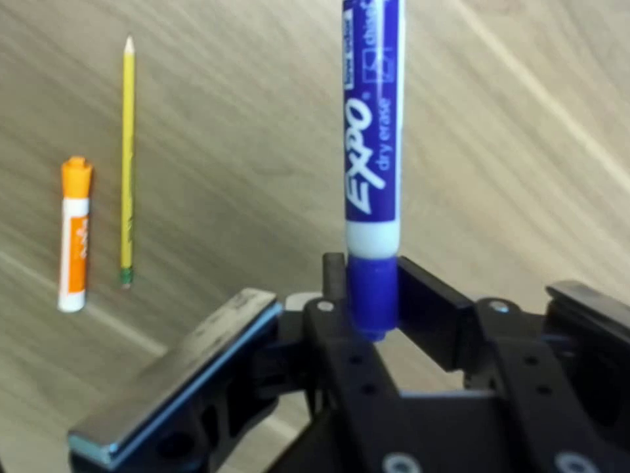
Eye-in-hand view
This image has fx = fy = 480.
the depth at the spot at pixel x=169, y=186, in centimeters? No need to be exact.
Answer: 34
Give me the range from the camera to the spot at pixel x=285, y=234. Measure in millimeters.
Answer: 362
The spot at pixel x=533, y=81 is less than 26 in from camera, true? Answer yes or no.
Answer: Yes.
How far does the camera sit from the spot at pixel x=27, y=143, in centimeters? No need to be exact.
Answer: 33
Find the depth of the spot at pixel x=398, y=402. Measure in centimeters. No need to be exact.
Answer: 8
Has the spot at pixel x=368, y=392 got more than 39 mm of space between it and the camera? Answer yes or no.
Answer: Yes.
